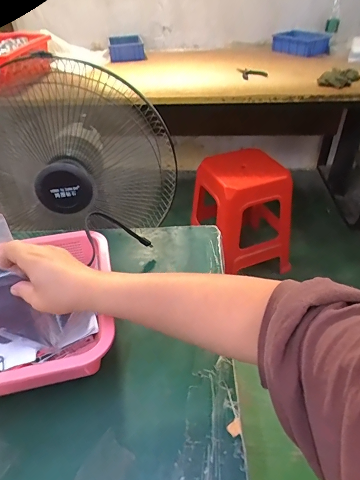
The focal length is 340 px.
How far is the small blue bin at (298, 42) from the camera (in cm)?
142.3
